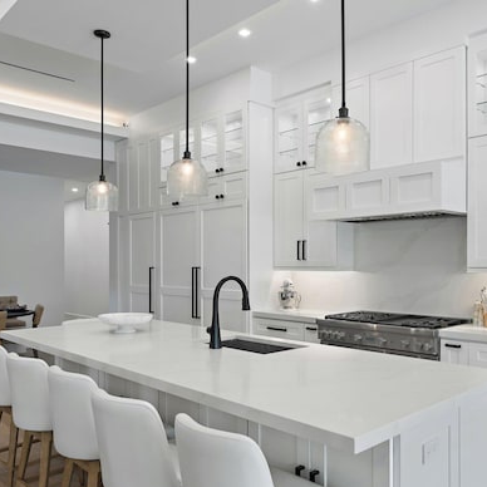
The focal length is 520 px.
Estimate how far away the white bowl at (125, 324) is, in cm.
329.4
